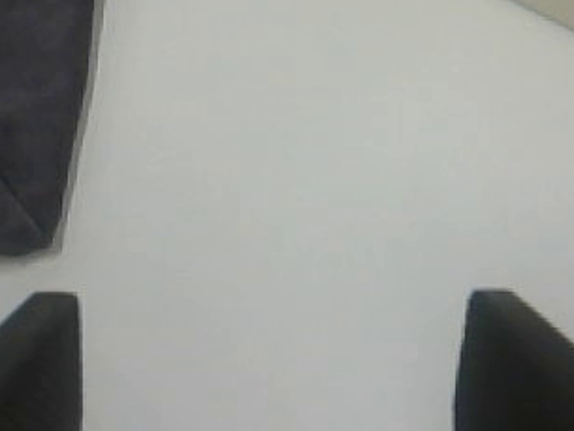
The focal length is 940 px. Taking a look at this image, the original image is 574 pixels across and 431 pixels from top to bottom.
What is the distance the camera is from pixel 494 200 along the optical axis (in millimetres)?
404

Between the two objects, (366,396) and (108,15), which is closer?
(366,396)

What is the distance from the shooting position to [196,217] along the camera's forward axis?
1.321 ft

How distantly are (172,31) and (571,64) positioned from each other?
0.190 m

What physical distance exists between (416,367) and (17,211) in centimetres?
17.3

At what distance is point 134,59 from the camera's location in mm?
444

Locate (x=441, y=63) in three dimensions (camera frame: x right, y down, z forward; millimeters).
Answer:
(73, -72, 439)

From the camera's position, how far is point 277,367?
1.217 feet

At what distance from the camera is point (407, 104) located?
42.8 cm

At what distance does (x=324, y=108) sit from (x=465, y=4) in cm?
9.3

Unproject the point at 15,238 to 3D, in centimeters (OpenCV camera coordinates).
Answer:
(-11.0, 0.9, 38.3)

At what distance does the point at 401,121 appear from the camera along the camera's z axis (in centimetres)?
42.3

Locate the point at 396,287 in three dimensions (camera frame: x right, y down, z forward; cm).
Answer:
(4.4, 2.8, 38.6)

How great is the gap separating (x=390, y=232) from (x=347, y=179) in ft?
0.101

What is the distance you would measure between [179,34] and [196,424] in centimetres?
18.8

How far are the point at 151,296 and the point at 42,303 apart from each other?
0.277 metres

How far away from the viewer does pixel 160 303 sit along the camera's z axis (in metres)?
0.384

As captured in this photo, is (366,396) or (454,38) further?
(454,38)

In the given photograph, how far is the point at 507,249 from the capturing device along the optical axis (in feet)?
1.288

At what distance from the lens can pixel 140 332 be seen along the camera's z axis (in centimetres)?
37.9
